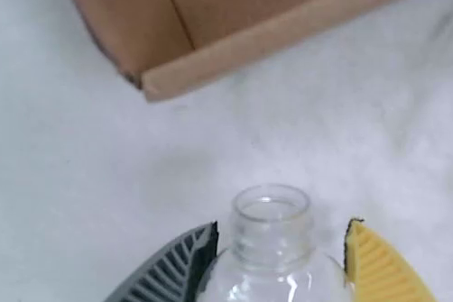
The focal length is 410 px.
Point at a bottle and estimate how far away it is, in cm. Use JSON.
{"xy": [274, 300], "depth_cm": 9.7}
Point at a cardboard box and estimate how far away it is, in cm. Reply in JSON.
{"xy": [178, 21], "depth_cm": 11.7}
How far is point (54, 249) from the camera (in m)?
0.144
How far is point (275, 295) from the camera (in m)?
0.098
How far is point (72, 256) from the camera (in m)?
0.144
